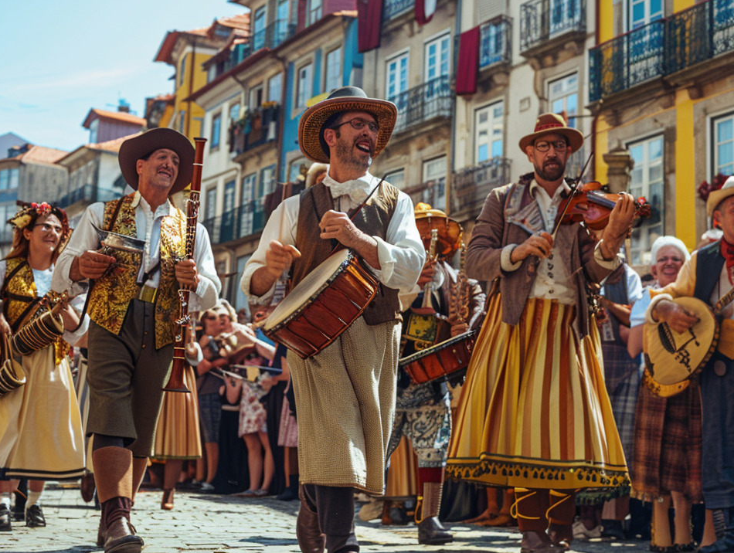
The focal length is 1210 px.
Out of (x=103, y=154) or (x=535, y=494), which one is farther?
(x=103, y=154)

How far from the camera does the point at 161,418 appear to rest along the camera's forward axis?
1111 centimetres

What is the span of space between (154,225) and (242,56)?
137ft

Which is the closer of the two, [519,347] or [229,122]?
[519,347]

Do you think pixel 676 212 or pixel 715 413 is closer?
pixel 715 413

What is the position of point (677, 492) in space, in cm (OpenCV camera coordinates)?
(203, 141, 797)

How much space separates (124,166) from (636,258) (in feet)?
61.6

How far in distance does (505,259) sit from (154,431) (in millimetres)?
2170

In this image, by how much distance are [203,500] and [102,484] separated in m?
6.49

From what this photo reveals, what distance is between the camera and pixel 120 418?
20.3 ft

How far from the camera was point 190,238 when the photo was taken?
21.8 feet

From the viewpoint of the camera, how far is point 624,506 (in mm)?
8908

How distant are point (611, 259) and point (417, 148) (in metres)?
27.5

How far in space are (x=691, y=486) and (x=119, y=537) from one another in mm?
3875

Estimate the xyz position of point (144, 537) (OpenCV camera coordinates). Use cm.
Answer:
(-135, 157, 732)

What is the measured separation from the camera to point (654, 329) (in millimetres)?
8004

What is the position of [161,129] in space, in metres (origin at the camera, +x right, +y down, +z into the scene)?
(-1.19, -0.85, 7.00)

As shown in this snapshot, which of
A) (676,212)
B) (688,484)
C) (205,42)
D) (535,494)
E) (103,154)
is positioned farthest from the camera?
(103,154)

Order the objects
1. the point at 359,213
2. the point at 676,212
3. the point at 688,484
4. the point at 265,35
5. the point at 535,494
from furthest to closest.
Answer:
the point at 265,35, the point at 676,212, the point at 688,484, the point at 535,494, the point at 359,213

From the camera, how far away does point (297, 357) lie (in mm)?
5560

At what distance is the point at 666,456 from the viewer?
8050 millimetres

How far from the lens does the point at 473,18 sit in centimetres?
3187

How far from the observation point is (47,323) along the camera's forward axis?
785 centimetres
